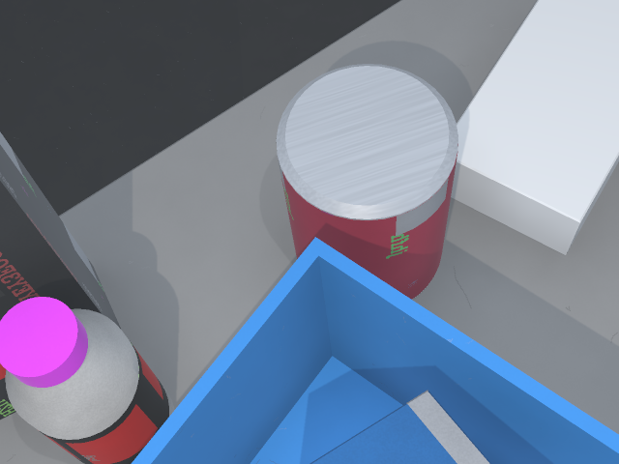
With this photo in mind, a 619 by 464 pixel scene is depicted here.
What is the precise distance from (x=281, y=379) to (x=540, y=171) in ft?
0.53

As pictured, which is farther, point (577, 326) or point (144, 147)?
point (144, 147)

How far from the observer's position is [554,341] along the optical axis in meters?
0.44

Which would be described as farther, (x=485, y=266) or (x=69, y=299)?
(x=485, y=266)

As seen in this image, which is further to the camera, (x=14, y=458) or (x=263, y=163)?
(x=263, y=163)

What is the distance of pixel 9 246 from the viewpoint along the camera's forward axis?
12.74 inches

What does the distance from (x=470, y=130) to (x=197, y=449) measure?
208 mm

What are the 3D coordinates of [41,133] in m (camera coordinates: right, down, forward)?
(-0.393, -0.144, 1.338)

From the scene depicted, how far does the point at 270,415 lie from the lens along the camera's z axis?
0.40 metres

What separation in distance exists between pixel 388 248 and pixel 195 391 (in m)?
0.11

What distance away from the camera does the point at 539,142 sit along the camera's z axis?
443 millimetres

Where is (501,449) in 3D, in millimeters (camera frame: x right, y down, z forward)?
(80, 90, 379)

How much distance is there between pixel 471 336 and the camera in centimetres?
44.2

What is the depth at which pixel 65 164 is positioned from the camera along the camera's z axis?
4.305 ft

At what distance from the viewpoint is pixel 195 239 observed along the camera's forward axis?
1.559 ft

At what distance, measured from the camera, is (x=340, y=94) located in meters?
0.38

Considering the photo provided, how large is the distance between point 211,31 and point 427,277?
103.7cm
